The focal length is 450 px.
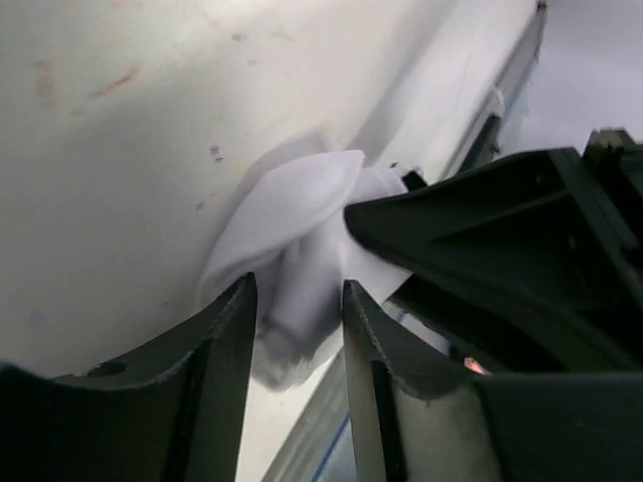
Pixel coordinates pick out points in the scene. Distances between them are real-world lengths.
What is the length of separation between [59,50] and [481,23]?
1.033 feet

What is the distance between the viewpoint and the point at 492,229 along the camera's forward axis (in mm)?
152

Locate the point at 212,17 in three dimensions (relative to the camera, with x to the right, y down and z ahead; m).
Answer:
(-0.028, -0.058, 0.113)

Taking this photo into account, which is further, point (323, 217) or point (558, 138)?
point (558, 138)

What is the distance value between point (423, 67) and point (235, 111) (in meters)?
0.16

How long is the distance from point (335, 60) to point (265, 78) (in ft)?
0.14

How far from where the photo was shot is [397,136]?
0.823 ft

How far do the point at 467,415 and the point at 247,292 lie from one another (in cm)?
10.0

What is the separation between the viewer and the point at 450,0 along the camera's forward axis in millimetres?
253

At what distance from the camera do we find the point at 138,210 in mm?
113

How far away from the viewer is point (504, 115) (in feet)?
1.63

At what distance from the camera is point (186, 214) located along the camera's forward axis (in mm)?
128

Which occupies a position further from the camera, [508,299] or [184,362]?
[508,299]

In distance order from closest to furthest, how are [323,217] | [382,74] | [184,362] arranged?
[184,362] → [323,217] → [382,74]

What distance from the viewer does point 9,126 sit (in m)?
0.08

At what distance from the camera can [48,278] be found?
0.10 metres

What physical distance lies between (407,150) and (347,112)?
9.0cm

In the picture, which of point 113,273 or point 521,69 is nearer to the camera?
point 113,273

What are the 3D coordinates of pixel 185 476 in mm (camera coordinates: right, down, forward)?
(-23, 39, 73)

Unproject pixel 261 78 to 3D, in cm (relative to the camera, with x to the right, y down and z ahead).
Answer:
(-1.9, -5.0, 13.7)

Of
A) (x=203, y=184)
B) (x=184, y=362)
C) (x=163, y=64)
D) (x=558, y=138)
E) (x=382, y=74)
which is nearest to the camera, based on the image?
(x=184, y=362)

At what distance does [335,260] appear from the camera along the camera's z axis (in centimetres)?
15.7

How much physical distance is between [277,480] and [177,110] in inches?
8.86
